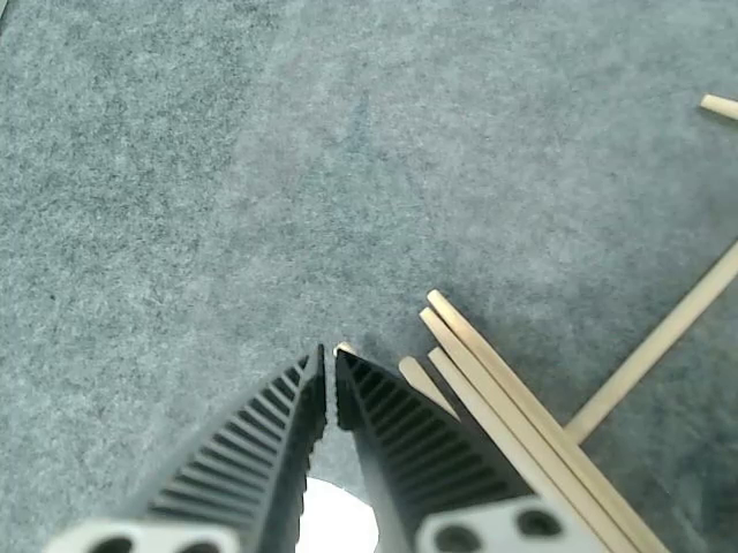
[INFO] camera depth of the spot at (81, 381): 17.6 cm.
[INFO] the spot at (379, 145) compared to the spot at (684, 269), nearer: The spot at (684, 269).
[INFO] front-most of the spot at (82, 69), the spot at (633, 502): The spot at (633, 502).
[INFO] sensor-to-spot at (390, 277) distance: 16.0 cm.
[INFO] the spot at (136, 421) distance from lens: 17.0 cm.
